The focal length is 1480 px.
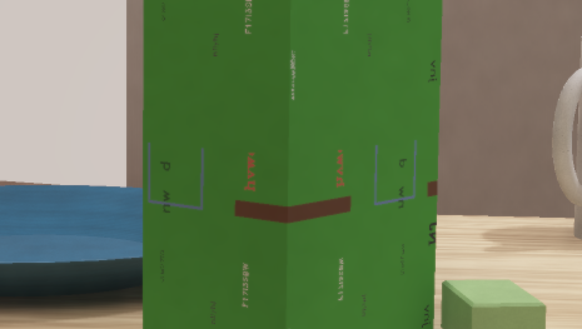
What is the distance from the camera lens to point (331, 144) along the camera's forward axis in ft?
1.65

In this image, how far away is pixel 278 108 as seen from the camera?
48.5cm

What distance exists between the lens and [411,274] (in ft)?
1.80

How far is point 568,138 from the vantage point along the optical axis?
0.77m

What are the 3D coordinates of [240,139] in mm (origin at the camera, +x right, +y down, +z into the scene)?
(-17, -8, 496)

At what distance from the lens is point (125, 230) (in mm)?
774

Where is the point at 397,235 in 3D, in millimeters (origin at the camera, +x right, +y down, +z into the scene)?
(39, 26, 539)

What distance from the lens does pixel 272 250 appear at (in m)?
0.49

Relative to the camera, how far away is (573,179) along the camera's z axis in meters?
0.77

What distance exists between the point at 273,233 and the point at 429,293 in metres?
0.09

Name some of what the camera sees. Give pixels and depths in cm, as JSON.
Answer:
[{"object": "box", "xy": [289, 129], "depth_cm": 48.3}, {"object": "block", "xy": [493, 318], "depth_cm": 54.7}]

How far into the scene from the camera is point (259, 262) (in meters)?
0.49
